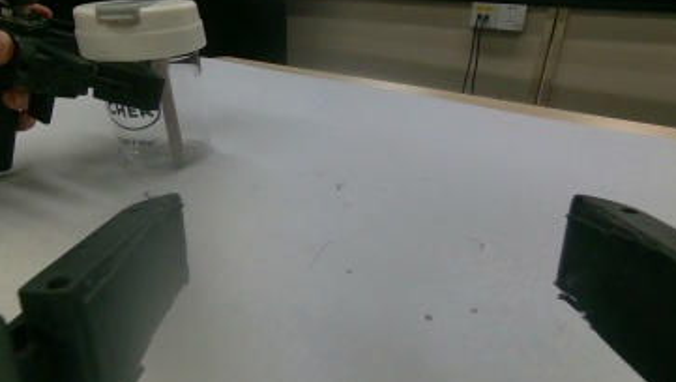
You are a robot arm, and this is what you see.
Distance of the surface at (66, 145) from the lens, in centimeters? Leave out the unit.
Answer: 34.5
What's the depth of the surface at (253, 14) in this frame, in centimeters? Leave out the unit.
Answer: 133.7
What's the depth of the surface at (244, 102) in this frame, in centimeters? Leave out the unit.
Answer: 44.4
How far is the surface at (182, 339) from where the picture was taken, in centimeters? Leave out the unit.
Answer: 17.2
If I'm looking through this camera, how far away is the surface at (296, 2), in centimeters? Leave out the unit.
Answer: 164.0
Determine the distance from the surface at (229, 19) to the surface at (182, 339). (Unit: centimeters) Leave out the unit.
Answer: 124.6
